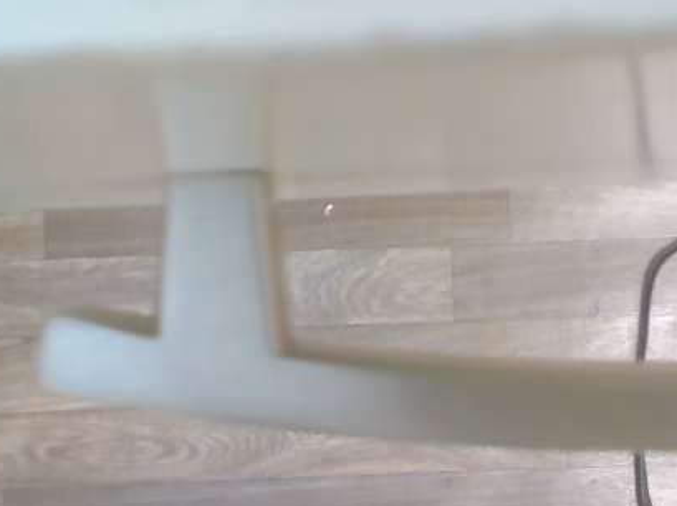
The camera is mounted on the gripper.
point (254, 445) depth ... 86cm
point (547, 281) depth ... 84cm
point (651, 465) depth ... 83cm
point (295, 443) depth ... 86cm
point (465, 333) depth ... 84cm
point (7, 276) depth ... 87cm
